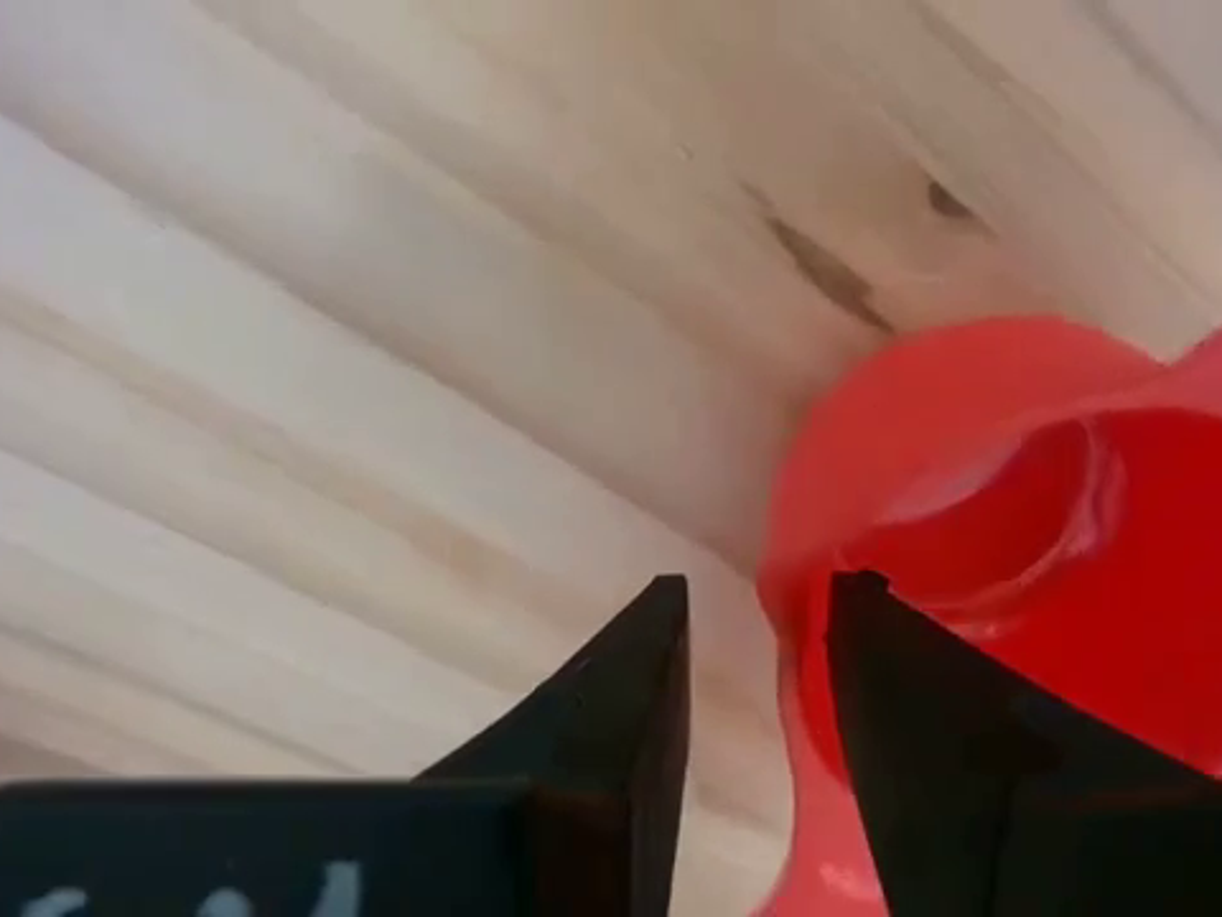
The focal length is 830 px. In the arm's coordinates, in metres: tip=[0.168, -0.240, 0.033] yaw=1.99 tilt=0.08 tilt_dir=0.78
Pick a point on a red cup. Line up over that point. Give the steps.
Red cup: at (1093, 497)
Where the gripper would land: (741, 466)
Gap right in the picture ≈ 0.061 m
Gap up in the picture ≈ -0.003 m
Picture right, in the arm's axes = (cos(yaw), sin(yaw)) = (cos(1.99), sin(1.99)) = (-0.407, 0.913)
Picture up, in the arm's axes = (-sin(yaw), cos(yaw)) = (-0.913, -0.407)
Move = gap right × picture right + gap up × picture up = 0.061 × (-0.407, 0.913) + (-0.003) × (-0.913, -0.407) = (-0.022, 0.057) m
Goal = tip + move = (0.168, -0.240) + (-0.022, 0.057) = (0.146, -0.183) m
Length of the move = √((-0.022)² + 0.057²) = 0.061 m
Lined up already (within 0.02 m)? 0.061 ≥ 0.02, so no
